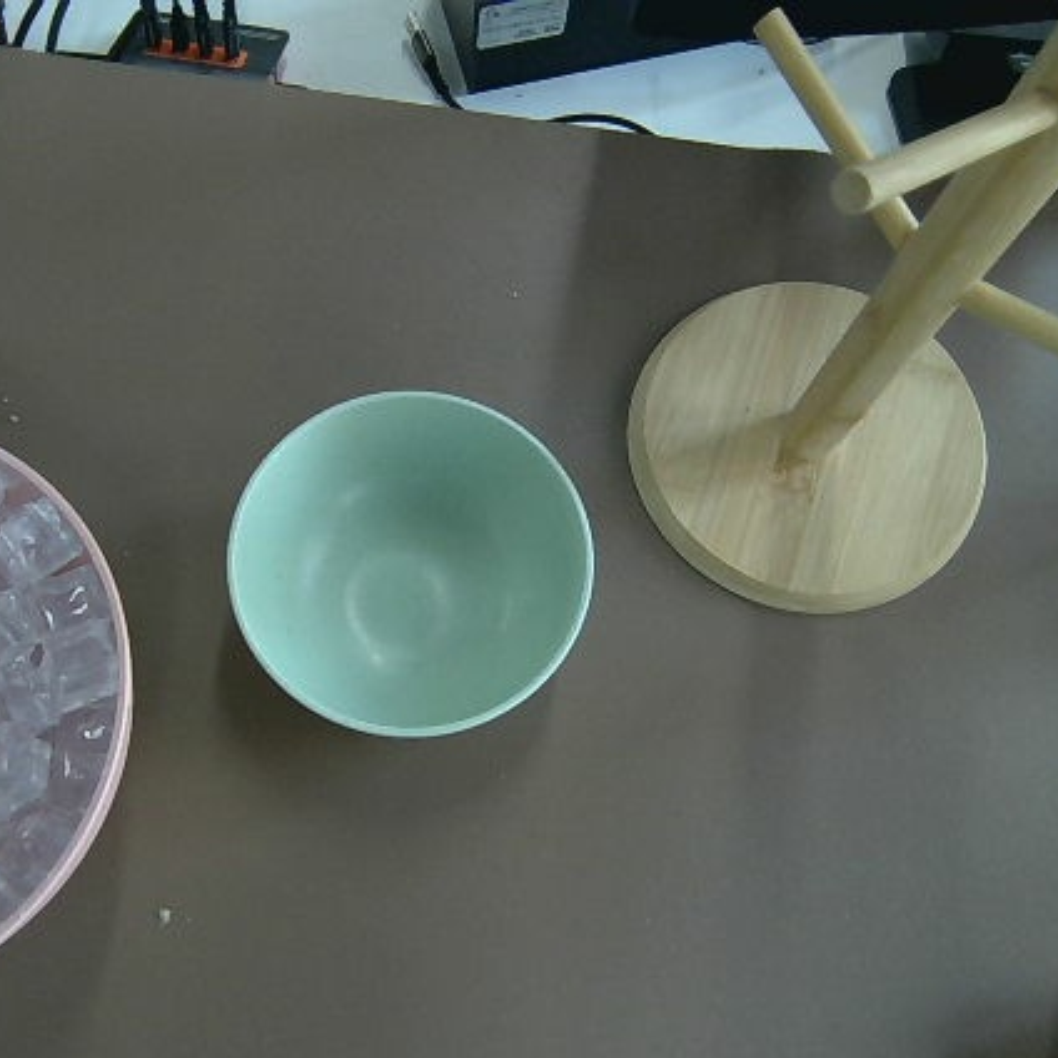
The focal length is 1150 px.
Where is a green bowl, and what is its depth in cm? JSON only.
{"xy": [410, 537], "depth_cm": 46.9}
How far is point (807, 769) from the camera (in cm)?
45.8
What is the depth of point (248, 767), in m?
0.46
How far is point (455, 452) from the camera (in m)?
0.45
